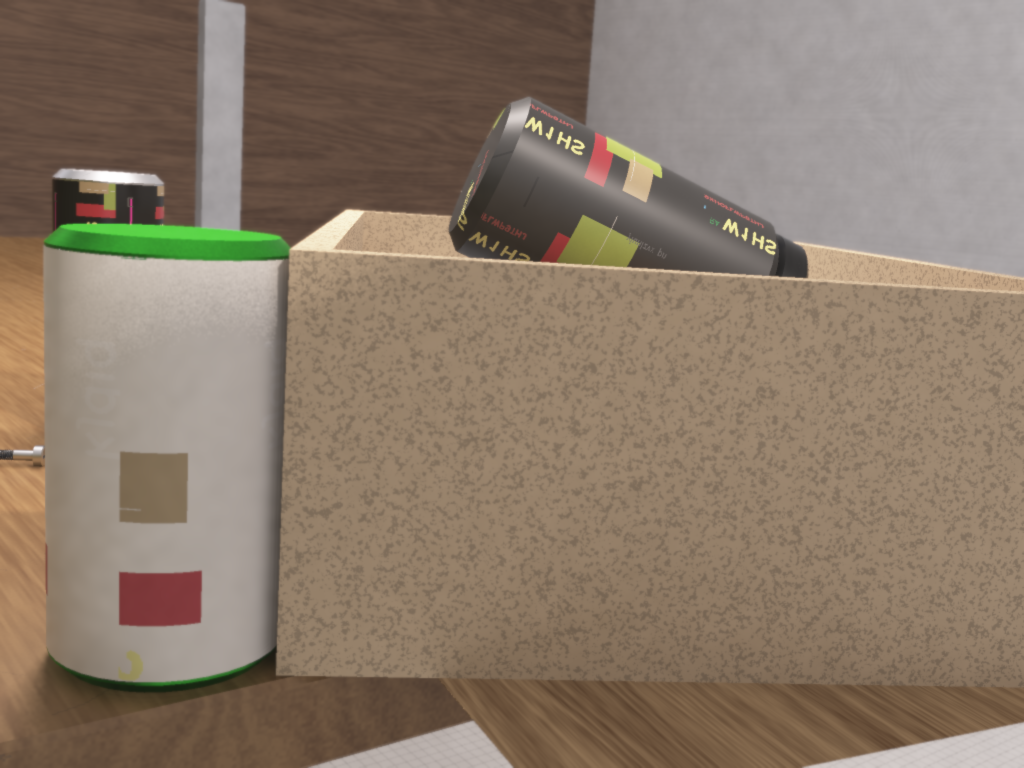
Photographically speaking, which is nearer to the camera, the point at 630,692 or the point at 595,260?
the point at 630,692

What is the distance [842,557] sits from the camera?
323 millimetres

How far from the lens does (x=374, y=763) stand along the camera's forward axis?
6.816 feet

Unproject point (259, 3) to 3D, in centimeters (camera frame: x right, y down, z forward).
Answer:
(-82.5, -124.3, 359.8)

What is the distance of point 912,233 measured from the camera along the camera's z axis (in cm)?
370.1

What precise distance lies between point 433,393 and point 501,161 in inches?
6.22

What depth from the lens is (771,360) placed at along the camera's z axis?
1.017 feet

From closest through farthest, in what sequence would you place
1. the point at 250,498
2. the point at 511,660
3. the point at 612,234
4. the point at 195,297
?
the point at 195,297 → the point at 250,498 → the point at 511,660 → the point at 612,234

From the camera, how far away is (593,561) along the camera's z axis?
1.035 ft

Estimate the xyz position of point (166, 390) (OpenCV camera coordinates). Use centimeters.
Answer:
(-8.7, 0.2, 27.9)

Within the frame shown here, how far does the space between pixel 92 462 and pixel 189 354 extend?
0.038 meters

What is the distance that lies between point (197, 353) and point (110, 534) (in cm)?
5.3

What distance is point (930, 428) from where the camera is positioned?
1.047 feet

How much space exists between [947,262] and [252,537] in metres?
3.671

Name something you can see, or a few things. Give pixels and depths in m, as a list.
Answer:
- jar [602,206]: 0.437 m

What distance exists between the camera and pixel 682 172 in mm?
4377

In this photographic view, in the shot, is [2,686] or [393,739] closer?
[2,686]

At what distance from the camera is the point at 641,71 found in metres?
4.490
